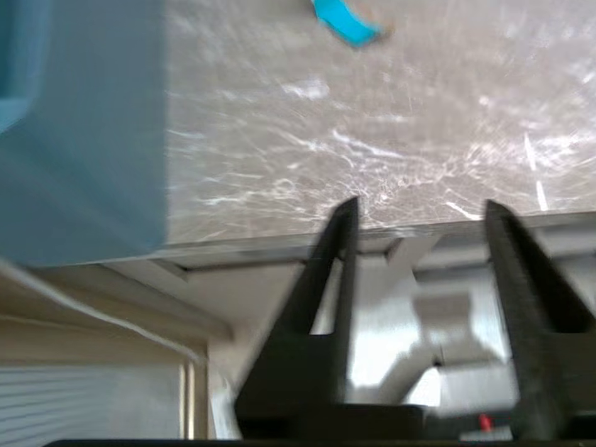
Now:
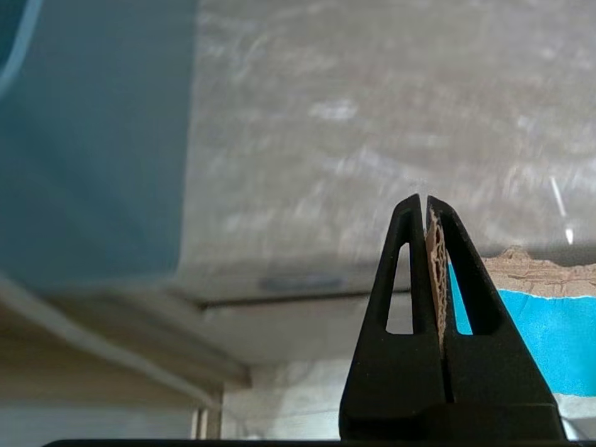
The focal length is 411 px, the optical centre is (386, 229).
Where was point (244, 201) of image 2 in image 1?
[224, 181]
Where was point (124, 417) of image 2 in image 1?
[116, 374]
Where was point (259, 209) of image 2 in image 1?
[238, 188]
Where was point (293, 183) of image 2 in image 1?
[270, 163]
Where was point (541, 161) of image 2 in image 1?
[500, 139]
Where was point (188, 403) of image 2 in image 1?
[176, 359]
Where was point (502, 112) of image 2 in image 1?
[465, 91]
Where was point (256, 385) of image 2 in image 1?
[238, 340]
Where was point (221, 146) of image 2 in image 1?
[199, 127]
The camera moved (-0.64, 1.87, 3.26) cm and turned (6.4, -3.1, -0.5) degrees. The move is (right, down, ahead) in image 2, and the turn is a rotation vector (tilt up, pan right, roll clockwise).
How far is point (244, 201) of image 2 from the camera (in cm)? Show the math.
Same point in image 1: (224, 181)
Lens distortion: small
Corrected for the turn = (224, 181) rotated by (-6.4, 3.1, 0.5) degrees = (250, 226)
Disparity in y = 226 − 201 = 25 px
Pixels from centre = 226 − 229 = -3 px
Depth = (focal length × move down − pixels from centre × move ahead) / disparity = (411 × 1.87 − (-3) × 3.26) / 25 = (768.57 − (-9.78)) / 25 = 778.35 / 25 = 31.1 cm
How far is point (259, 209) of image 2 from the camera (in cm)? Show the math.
Same point in image 1: (238, 188)
Lens distortion: small
Corrected for the turn = (238, 188) rotated by (-6.4, 3.1, 0.5) degrees = (264, 233)
Disparity in y = 233 − 209 = 24 px
Pixels from centre = 233 − 229 = 4 px
Depth = (focal length × move down − pixels from centre × move ahead) / disparity = (411 × 1.87 − 4 × 3.26) / 24 = (768.57 − 13.04) / 24 = 755.53 / 24 = 31.5 cm
